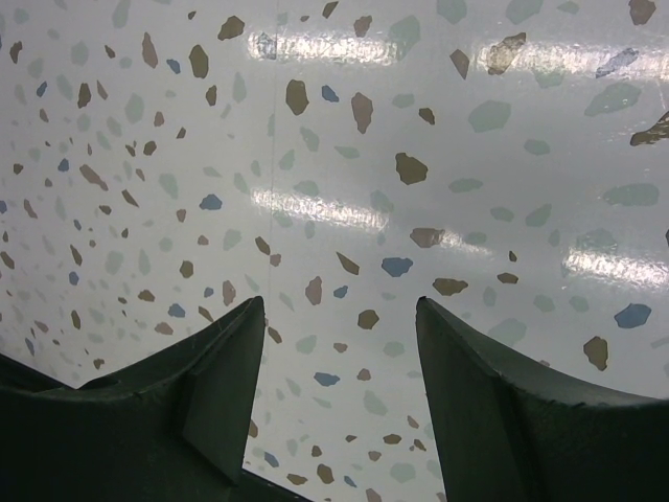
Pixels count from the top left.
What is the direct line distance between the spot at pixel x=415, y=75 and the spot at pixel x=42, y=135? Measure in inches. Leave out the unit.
12.0
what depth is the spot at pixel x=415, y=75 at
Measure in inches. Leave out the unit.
8.1
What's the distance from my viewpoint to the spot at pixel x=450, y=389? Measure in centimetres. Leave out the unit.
10.3
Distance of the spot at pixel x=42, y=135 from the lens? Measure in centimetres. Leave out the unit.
32.9
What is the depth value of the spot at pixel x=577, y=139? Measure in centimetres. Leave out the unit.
18.7
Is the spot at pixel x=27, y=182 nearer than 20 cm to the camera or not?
No
